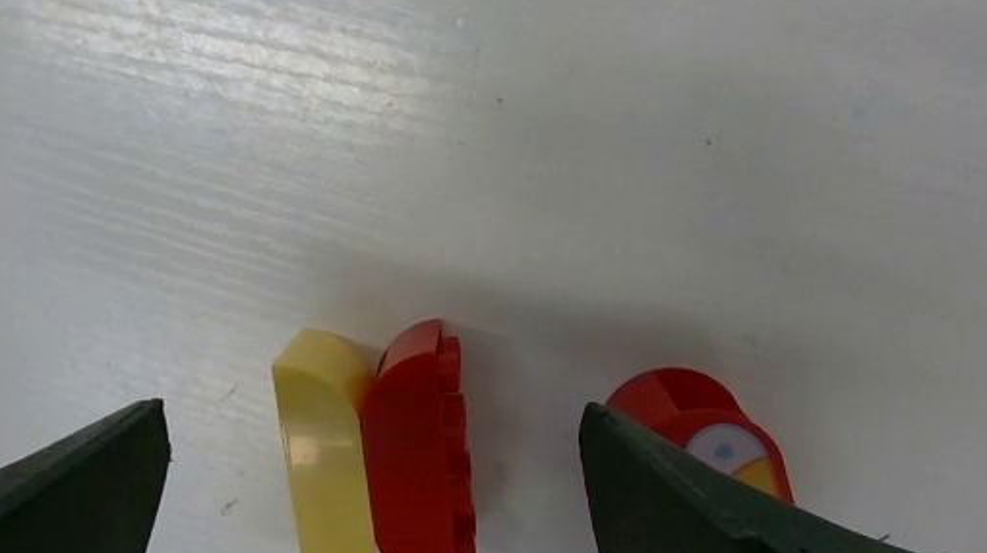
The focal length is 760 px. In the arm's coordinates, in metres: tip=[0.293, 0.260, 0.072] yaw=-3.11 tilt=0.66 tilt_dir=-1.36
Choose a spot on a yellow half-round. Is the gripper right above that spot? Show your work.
Yellow half-round: at (320, 374)
Going straight down, the gripper lands at: (388, 386)
Offset right in the picture ≈ -0.017 m
Offset up in the picture ≈ 0.002 m
Picture right, in the arm's axes = (cos(yaw), sin(yaw)) = (cos(-3.11), sin(-3.11)) = (-1.000, -0.032)
Picture up, in the arm's axes = (-sin(yaw), cos(yaw)) = (0.032, -1.000)
Move = offset right × picture right + offset up × picture up = -0.017 × (-1.000, -0.032) + 0.002 × (0.032, -1.000) = (0.017, -0.001) m
Target = tip + move = (0.293, 0.260) + (0.017, -0.001) = (0.310, 0.259) m
Length of the move = √(0.017² + (-0.001)²) = 0.017 m
Lined up (within 0.02 m)? 0.017 < 0.02, so yes
